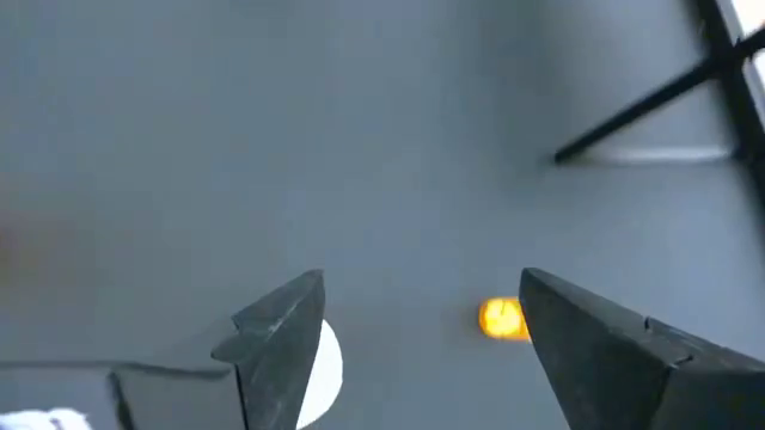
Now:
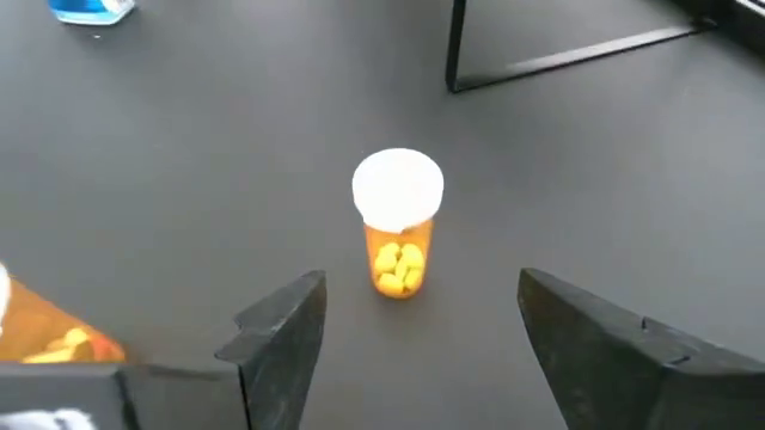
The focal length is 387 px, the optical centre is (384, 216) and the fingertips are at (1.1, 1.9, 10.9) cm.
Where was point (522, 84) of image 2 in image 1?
[615, 172]
